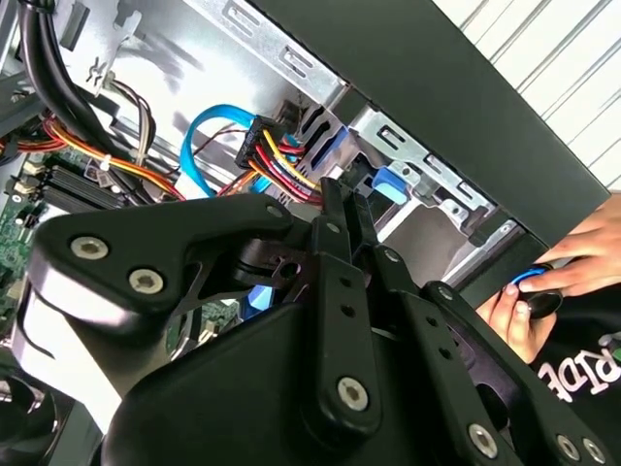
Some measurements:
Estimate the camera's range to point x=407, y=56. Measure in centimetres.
13.2 centimetres
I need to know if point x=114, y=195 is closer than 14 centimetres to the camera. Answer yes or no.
No
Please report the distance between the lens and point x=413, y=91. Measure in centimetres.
13.9 centimetres
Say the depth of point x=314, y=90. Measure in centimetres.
14.0 centimetres
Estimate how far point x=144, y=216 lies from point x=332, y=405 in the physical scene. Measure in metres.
0.055 metres
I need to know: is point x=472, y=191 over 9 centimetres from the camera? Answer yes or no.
Yes
